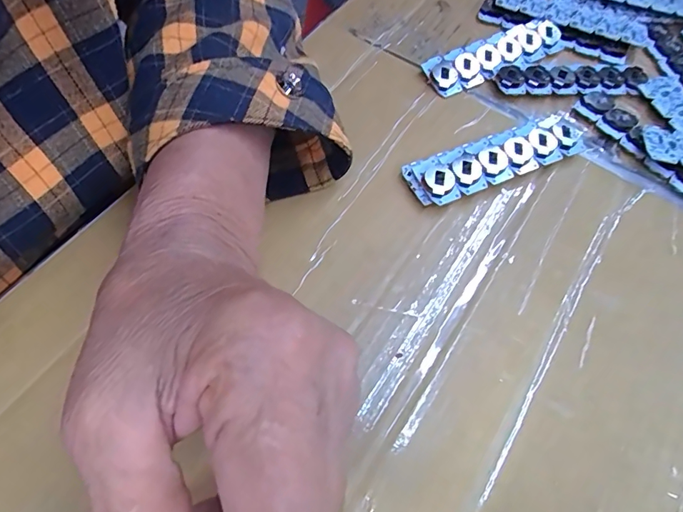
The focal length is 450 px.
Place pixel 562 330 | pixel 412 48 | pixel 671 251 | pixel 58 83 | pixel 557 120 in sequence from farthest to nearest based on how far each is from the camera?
pixel 412 48, pixel 557 120, pixel 671 251, pixel 562 330, pixel 58 83

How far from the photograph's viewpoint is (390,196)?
0.263 m

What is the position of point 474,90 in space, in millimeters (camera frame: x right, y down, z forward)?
(89, -111, 305)

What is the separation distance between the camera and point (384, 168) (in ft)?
0.880

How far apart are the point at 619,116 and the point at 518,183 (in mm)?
92

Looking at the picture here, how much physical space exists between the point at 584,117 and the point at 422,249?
15.3cm

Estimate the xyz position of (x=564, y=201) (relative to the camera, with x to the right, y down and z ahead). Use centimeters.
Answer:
(13.0, -3.2, 26.7)

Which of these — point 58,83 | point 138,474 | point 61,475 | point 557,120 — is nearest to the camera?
point 138,474

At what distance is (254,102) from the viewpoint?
19.7cm

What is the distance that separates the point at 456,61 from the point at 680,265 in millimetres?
181

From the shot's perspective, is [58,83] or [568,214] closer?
[58,83]

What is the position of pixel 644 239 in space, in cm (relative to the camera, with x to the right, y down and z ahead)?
(16.9, -0.9, 25.8)

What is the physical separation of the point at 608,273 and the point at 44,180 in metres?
0.288

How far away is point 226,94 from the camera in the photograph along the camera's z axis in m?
0.195

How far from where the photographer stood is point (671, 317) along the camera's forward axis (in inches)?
9.46

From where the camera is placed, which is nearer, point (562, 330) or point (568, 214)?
point (562, 330)

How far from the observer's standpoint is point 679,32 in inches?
13.70

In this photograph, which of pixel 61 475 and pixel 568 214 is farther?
pixel 568 214

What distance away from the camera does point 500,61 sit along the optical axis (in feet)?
1.020

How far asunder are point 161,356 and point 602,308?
219 mm

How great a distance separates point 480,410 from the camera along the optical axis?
209mm

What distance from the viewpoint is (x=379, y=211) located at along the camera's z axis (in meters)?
0.256

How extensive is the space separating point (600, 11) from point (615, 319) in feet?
0.789
